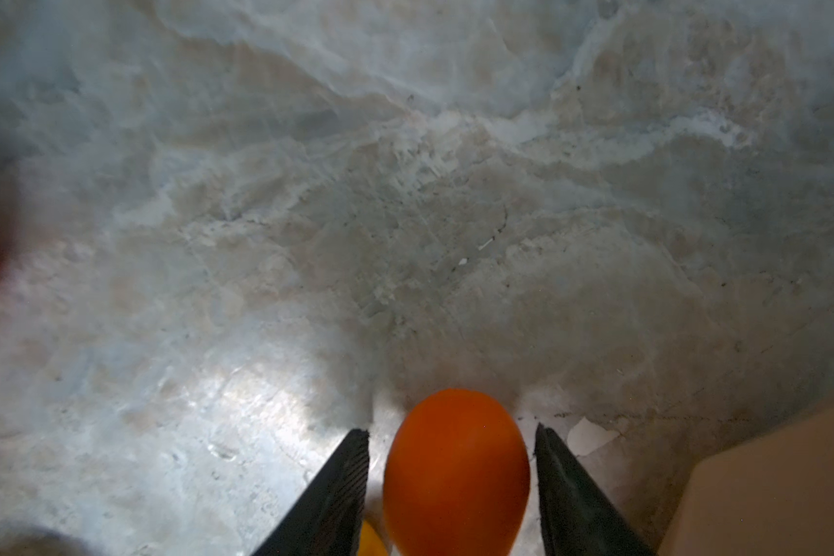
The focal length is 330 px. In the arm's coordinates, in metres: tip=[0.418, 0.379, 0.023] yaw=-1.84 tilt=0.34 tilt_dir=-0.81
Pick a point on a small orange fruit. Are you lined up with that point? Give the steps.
Small orange fruit: pixel (456, 474)
Spot straight below the gripper: (445, 447)
Offset right in the image ≈ 0.000 m
Offset up in the image ≈ 0.005 m, ignoring height (the point only appears below the landing spot because of the viewpoint)
Image right, in the arm's axes = (cos(yaw), sin(yaw)) = (cos(-1.84), sin(-1.84)) = (-0.266, -0.964)
Image up, in the arm's axes = (-sin(yaw), cos(yaw)) = (0.964, -0.266)
Move = offset right · image right + offset up · image up = 0.000 · (-0.266, -0.964) + 0.005 · (0.964, -0.266) = (0.005, -0.001) m
Goal = tip + move = (0.418, 0.379) + (0.005, -0.001) = (0.423, 0.378) m
Length of the move = √(0.005² + (-0.001)²) = 0.005 m
Lined up (within 0.02 m)? 0.005 < 0.02, so yes
